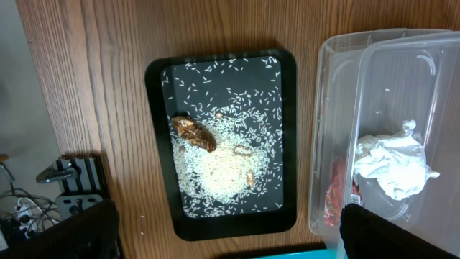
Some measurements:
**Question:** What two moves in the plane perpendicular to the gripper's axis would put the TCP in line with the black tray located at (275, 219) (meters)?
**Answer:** 0.075 m right / 0.238 m down

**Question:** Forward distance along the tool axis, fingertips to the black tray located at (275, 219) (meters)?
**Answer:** 0.217 m

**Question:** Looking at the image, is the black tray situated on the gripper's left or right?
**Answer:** right

